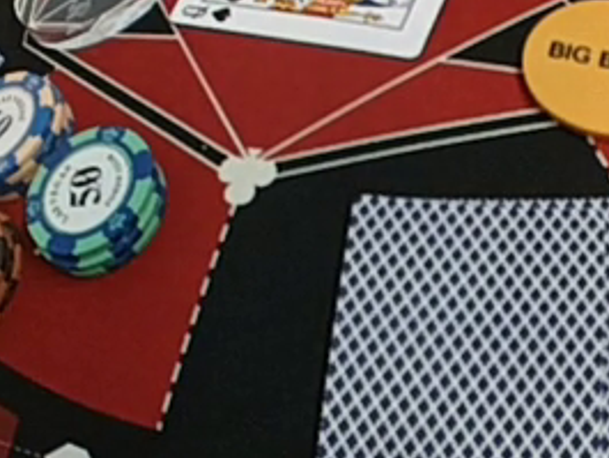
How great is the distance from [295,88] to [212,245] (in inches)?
2.02

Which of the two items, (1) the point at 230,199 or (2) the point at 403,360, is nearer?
(2) the point at 403,360

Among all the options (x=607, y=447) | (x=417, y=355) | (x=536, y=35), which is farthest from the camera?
(x=536, y=35)

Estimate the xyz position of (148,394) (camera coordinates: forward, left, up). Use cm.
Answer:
(18.7, 4.0, -4.0)

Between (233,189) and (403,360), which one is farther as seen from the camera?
(233,189)

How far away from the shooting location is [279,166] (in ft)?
0.68

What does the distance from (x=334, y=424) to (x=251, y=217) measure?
0.06 metres

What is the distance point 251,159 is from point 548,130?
0.08 metres

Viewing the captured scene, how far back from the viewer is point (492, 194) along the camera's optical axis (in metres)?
0.19

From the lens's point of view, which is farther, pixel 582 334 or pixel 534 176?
pixel 534 176

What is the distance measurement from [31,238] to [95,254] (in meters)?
0.03

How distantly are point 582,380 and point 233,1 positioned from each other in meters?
0.16

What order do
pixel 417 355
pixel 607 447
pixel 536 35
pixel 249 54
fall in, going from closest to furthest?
pixel 607 447
pixel 417 355
pixel 536 35
pixel 249 54

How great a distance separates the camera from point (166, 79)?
9.24 inches

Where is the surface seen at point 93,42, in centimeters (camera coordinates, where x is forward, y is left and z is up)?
(25.2, 7.2, 6.3)

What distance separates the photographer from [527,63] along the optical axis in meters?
0.20

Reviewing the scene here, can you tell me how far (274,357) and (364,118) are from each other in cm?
6.9

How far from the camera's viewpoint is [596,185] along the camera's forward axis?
7.18 inches

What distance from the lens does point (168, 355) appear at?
0.19 meters

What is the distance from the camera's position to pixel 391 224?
187 mm

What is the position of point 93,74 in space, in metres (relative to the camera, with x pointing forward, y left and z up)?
(0.245, 0.069, 0.050)

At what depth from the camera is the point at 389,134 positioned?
8.05 inches

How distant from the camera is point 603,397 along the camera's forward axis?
15.4cm
